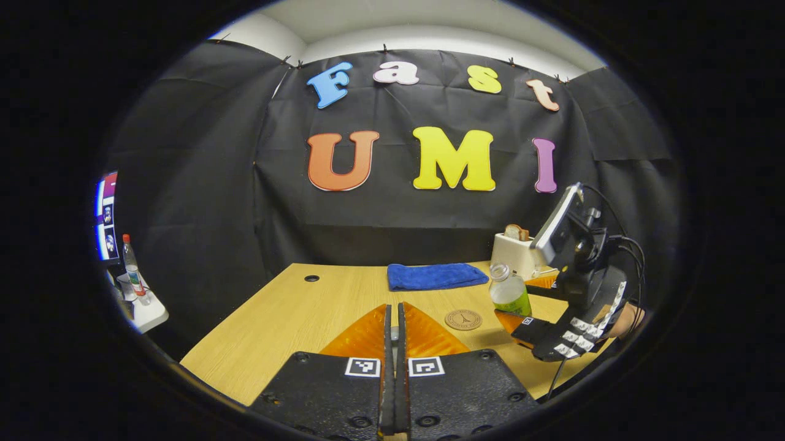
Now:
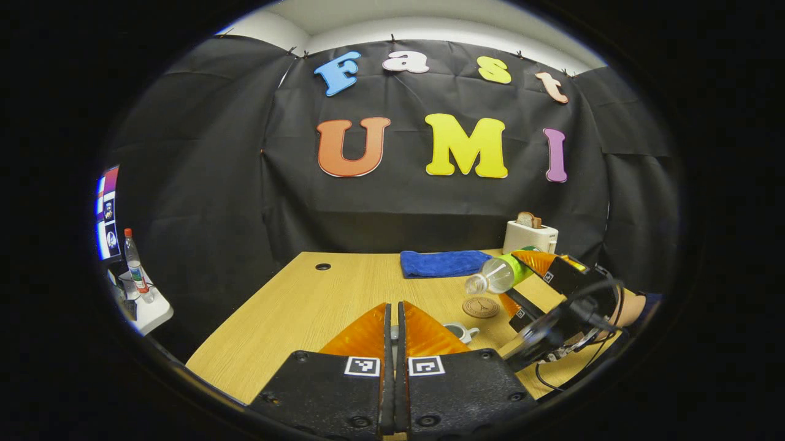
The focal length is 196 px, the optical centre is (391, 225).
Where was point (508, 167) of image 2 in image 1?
[495, 179]
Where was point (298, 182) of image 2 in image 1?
[289, 195]
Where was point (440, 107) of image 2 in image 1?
[428, 120]
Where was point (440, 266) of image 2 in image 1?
[426, 278]
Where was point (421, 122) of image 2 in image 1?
[409, 135]
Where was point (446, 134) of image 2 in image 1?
[433, 147]
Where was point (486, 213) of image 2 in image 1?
[474, 226]
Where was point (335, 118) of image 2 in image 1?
[325, 131]
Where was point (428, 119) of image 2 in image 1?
[416, 132]
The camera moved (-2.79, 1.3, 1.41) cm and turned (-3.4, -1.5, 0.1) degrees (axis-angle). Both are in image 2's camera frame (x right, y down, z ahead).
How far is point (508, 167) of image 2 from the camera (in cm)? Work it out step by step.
Same point in image 1: (495, 179)
Lens distortion: too large to triangulate
Estimated depth ≈ 67.6 cm
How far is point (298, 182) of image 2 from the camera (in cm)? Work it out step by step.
Same point in image 1: (289, 195)
Lens distortion: too large to triangulate
Estimated depth ≈ 74.2 cm
